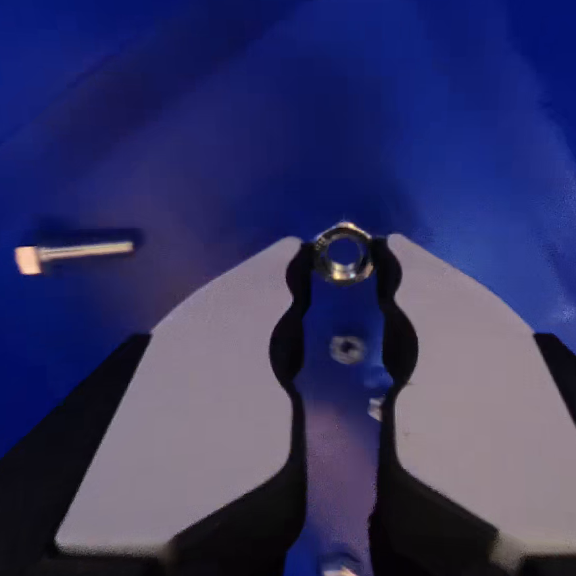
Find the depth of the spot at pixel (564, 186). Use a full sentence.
In this image, the depth of the spot at pixel (564, 186) is roughly 16.6 cm.

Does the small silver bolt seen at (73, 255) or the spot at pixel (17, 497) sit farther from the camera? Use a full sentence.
Given the small silver bolt seen at (73, 255) and the spot at pixel (17, 497), the farther one from the lens is the small silver bolt seen at (73, 255).

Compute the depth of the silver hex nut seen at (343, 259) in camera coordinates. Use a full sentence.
Relative to the camera, the silver hex nut seen at (343, 259) sits at a depth of 14.4 cm.

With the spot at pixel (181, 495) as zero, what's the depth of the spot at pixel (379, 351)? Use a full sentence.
From the viewpoint, the spot at pixel (379, 351) is farther than the spot at pixel (181, 495) by approximately 11.9 cm.

